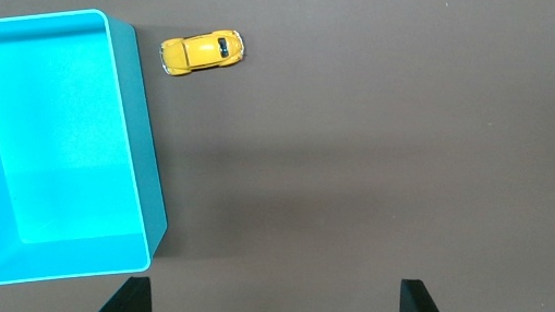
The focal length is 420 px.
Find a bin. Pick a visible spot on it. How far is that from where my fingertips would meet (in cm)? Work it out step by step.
Where the fingertips would meet: at (277, 288), depth ≈ 16.4 cm
Bin: at (140, 124), depth ≈ 53.1 cm
Forward = object depth - fingertip depth = 53.1 - 16.4 = 36.7 cm
Right of the fingertips ≈ -19.7 cm
Down from the fingertips ≈ -6.8 cm
Distance = √(forward² + right² + down²) = √(36.7² + (-19.7)² + (-6.8)²) = 42.2 cm
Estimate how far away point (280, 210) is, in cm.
62.2
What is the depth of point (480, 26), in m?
0.57
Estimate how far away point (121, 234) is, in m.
0.62
